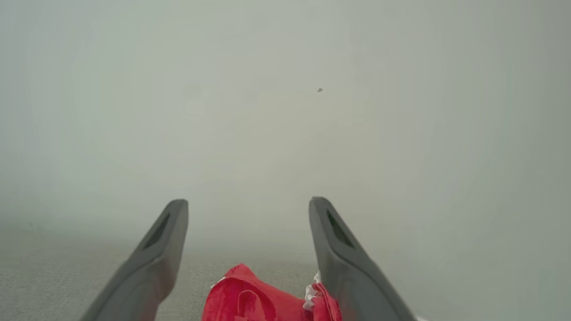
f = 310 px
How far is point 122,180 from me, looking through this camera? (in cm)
I'd say 44.5 centimeters.
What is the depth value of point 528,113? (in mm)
Roughly 490 millimeters.
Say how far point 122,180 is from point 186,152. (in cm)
Best guess: 11.1 centimeters.
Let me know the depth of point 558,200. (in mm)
Approximately 553 millimeters.
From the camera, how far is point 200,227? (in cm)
I'd say 48.8 centimeters.
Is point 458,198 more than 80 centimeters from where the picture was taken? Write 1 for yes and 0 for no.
0
